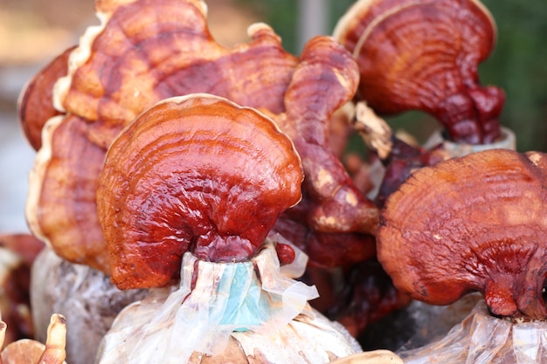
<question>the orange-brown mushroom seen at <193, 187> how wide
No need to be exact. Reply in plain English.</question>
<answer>Around 115 mm across.</answer>
